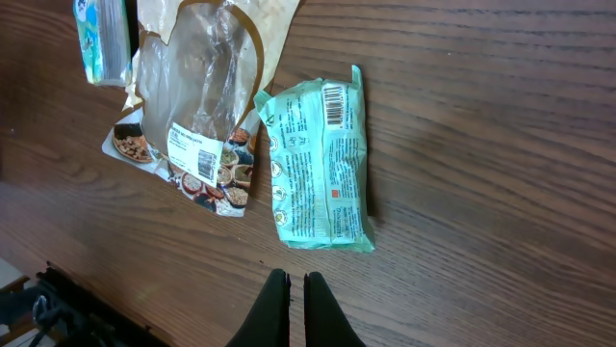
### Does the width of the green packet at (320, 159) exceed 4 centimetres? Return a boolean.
True

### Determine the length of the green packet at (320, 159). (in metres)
About 0.117 metres.

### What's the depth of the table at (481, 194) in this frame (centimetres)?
About 19.8 centimetres.

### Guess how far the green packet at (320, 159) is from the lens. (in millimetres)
About 212 millimetres.

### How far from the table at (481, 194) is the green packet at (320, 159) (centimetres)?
About 10.6 centimetres.

